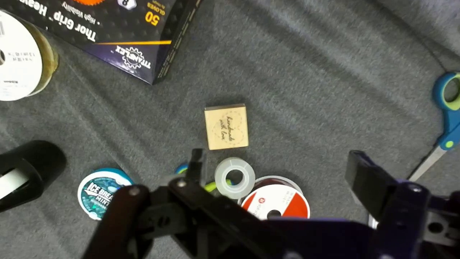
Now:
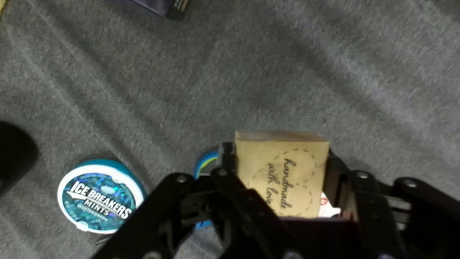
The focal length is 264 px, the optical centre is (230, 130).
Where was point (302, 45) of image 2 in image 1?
[243, 95]
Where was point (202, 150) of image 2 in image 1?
[178, 163]
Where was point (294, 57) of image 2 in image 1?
[239, 102]
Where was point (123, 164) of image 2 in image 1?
[124, 172]
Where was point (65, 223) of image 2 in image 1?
[80, 214]
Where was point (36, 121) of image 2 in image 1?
[67, 141]
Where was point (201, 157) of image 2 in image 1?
[178, 167]
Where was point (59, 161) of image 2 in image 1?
[79, 168]
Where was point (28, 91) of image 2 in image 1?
[64, 121]
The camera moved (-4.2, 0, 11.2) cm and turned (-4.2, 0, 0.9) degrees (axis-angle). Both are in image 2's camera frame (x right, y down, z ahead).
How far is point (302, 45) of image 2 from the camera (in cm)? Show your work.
In image 1: (243, 95)
Lens distortion: small
With the camera's turn undone = (243, 95) rotated by (4.2, 0, -0.9) degrees = (242, 75)
Parallax in x = 242 − 302 = -60 px
Pixels from centre = 242 − 230 = 12 px
Depth = (focal length × move right − pixels from centre × move ahead) / parallax = (264 × (-4.2) − 12 × 11.2) / (-60) = (-1108.8 − 134.4) / (-60) = -1243.2 / (-60) = 20.7 cm
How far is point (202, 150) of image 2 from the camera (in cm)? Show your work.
In image 1: (178, 163)
Lens distortion: small
With the camera's turn undone = (178, 163) rotated by (4.2, 0, -0.9) degrees = (179, 144)
Parallax in x = 179 − 202 = -23 px
Pixels from centre = 179 − 230 = -51 px
Depth = (focal length × move right − pixels from centre × move ahead) / parallax = (264 × (-4.2) − (-51) × 11.2) / (-23) = (-1108.8 − (-571.2)) / (-23) = -537.6 / (-23) = 23.4 cm
